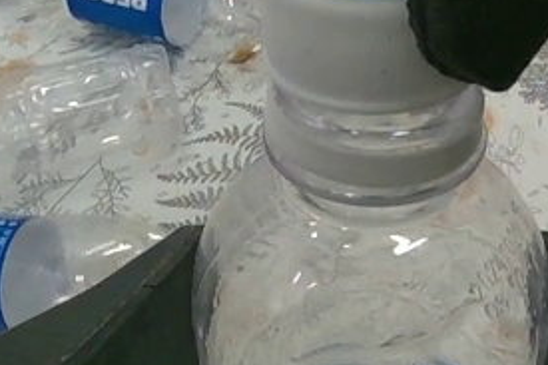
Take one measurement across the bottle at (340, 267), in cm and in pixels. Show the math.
True size ~ 5.6 cm
Edges: (196, 267), (547, 267)
Size in the image = 547 - 196 = 351 px
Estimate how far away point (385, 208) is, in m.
0.106
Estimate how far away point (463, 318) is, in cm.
11.3
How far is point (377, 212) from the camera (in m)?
0.107
